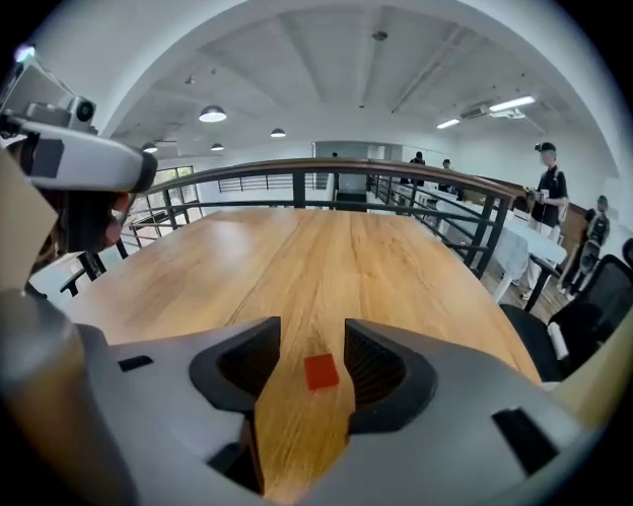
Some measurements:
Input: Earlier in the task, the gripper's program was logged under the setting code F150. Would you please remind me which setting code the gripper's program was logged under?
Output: The gripper's program was logged under setting code F150.
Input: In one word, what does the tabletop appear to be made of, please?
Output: Wood
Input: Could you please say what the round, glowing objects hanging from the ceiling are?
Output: They are ceiling lamps.
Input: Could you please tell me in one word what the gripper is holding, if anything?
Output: Nothing
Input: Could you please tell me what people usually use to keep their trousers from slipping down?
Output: A belt
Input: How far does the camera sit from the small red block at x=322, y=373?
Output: 13.4cm
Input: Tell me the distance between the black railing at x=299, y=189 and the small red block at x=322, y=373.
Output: 82.7cm
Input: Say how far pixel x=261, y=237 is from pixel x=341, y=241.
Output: 23.7cm
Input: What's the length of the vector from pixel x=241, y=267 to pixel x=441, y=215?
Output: 97.6cm
